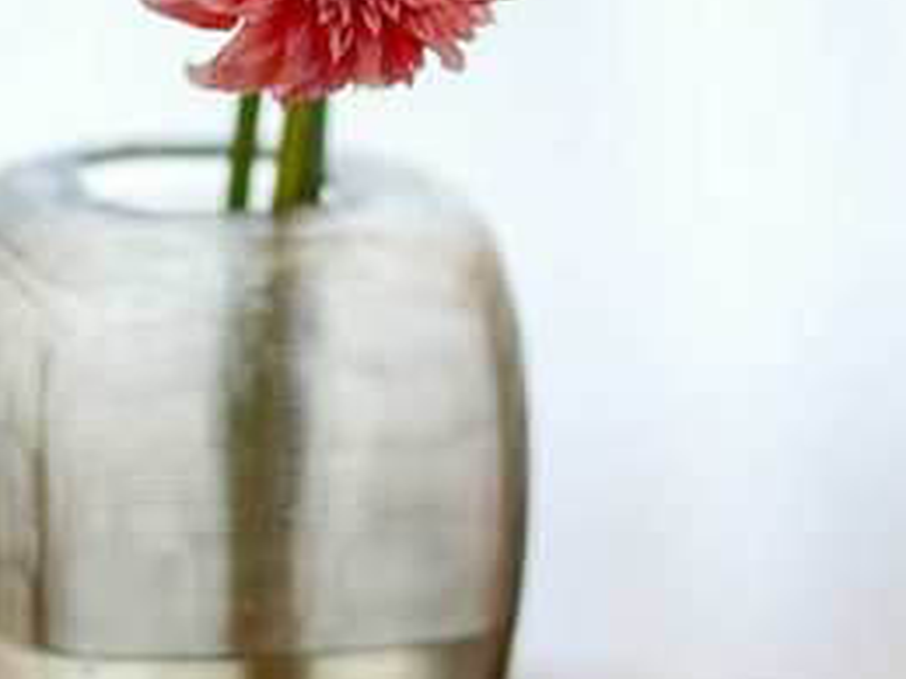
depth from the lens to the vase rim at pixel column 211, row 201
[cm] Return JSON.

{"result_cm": 94.4}

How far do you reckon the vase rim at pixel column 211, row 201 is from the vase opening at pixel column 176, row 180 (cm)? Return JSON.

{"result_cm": 2.4}

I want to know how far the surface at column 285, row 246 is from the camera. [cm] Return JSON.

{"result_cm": 89.0}

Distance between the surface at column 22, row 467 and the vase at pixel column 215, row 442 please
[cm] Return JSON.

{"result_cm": 4.9}

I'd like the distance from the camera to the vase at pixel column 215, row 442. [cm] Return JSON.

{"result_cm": 87.9}

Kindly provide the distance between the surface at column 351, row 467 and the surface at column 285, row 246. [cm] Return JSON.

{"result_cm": 5.5}

